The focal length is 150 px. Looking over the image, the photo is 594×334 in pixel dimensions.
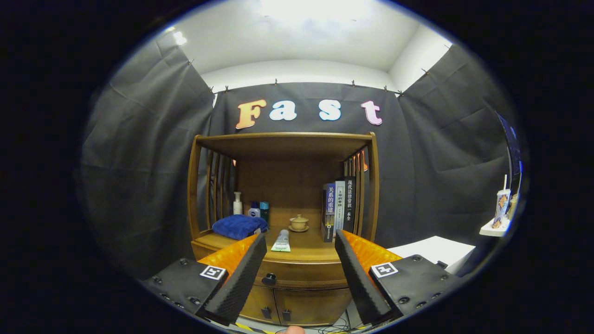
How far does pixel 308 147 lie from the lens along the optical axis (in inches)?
22.20

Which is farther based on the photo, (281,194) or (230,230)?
(281,194)

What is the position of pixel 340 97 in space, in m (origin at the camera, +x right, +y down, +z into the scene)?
(0.429, -0.948, 1.437)

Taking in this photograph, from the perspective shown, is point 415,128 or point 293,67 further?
point 293,67

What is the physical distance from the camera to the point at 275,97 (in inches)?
57.34

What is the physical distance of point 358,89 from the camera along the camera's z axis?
1469 millimetres

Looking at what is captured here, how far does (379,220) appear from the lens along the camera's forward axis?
120.7 cm

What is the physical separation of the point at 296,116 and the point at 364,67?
190.4 centimetres

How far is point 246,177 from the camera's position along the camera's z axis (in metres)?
0.815

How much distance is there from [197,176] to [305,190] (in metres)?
0.524

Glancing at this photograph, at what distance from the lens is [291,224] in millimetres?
694

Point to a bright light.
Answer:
(315, 9)

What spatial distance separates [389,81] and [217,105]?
2.640 metres

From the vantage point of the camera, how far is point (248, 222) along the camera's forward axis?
0.576 meters

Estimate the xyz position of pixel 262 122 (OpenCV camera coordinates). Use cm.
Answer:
(-38.6, -58.1, 140.7)

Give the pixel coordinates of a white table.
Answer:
(436,248)

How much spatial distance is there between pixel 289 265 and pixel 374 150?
0.470 m

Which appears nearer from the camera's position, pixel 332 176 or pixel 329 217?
pixel 329 217

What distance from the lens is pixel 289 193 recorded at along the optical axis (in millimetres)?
792

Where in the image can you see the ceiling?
(297, 41)
